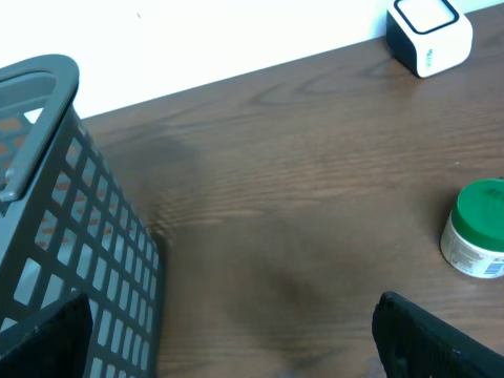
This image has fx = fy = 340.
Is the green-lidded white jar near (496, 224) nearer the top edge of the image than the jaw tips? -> Yes
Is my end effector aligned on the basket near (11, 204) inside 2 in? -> No
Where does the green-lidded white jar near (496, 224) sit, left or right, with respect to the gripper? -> Right
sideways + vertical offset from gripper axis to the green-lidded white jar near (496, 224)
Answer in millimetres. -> 233 mm right and 84 mm down
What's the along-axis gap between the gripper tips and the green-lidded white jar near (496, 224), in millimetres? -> 180 mm
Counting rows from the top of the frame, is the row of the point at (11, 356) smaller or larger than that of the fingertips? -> Larger
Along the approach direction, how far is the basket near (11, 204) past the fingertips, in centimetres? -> 9.5 cm
